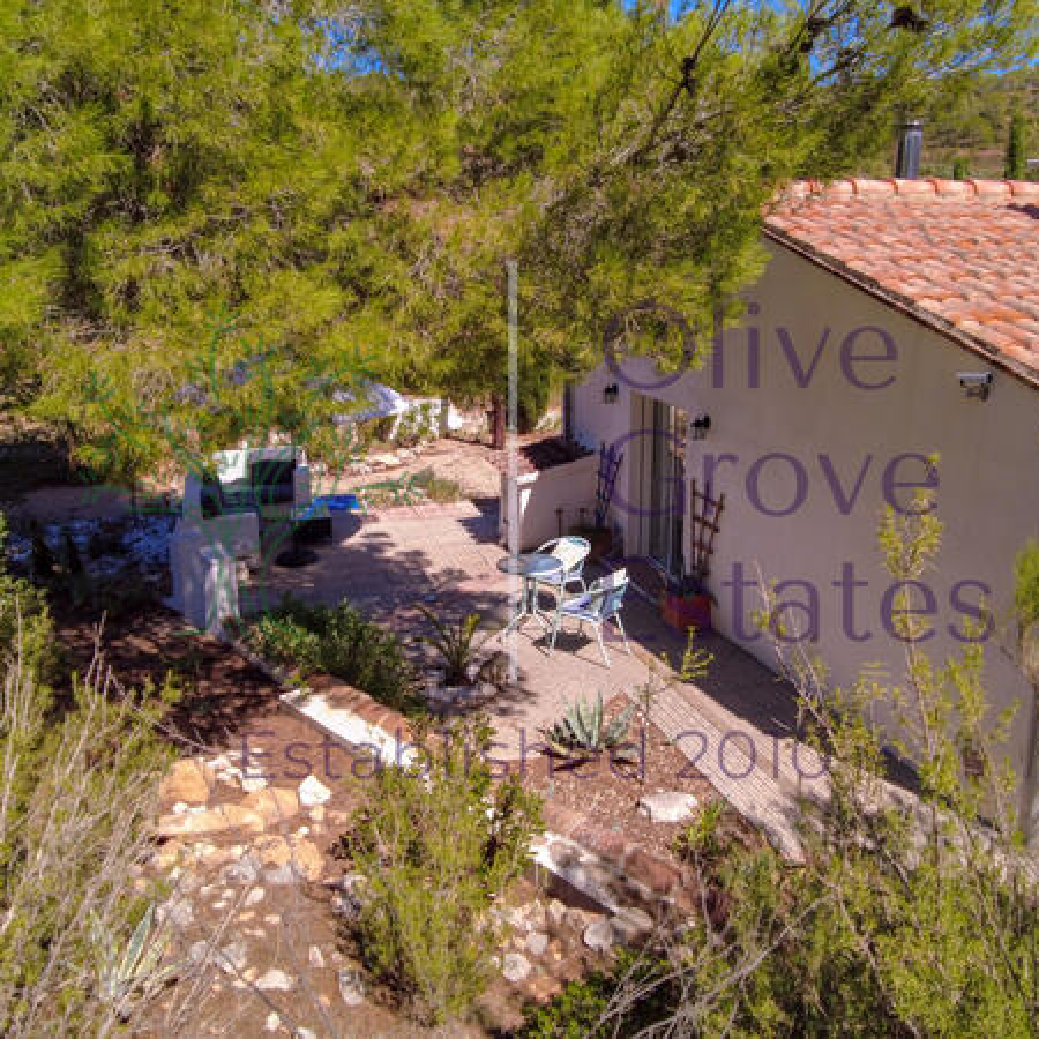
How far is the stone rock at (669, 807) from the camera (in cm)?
605.5
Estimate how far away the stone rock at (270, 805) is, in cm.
545.7
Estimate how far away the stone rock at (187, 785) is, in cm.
559.4
